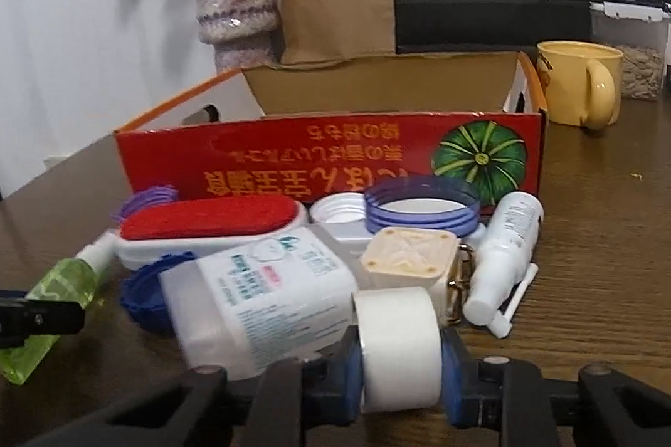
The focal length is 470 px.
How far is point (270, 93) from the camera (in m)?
0.53
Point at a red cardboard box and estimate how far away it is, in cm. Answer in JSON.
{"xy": [305, 134], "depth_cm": 30.1}
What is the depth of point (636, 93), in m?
0.54
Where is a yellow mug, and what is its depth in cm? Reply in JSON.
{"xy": [580, 74], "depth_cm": 42.3}
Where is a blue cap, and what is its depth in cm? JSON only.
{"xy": [144, 301], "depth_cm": 21.7}
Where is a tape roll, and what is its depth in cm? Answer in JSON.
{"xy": [399, 326], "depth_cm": 13.2}
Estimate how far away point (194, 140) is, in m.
0.32
